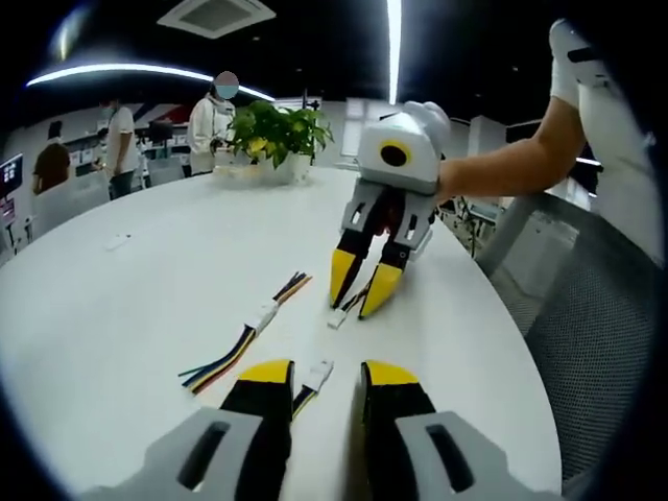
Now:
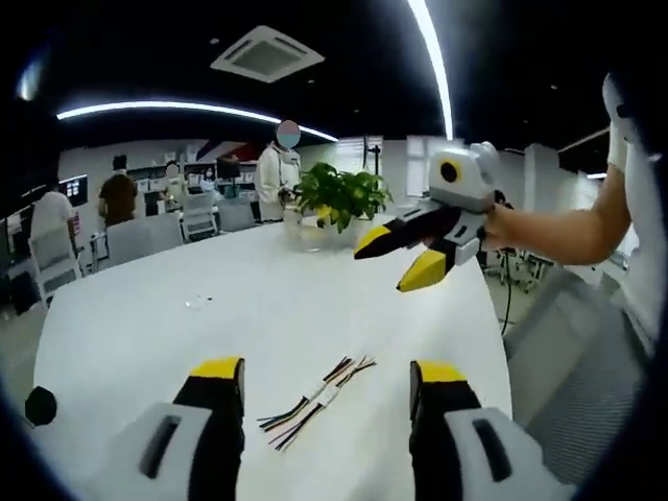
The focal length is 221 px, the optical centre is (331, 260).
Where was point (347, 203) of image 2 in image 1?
[284, 138]
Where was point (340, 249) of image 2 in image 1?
[277, 186]
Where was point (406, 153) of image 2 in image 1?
[345, 115]
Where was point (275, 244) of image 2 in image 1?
[206, 188]
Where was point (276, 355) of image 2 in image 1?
[202, 282]
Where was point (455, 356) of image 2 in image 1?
[430, 274]
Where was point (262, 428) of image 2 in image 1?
[187, 386]
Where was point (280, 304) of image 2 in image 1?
[209, 231]
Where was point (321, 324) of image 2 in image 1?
[260, 245]
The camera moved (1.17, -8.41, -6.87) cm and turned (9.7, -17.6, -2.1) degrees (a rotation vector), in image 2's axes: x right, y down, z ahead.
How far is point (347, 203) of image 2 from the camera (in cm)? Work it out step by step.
In image 1: (284, 138)
Lens distortion: too large to triangulate
Estimated depth ~ 77.4 cm
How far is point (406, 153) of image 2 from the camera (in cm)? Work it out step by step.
In image 1: (345, 115)
Lens distortion: too large to triangulate
Estimated depth ~ 526.5 cm
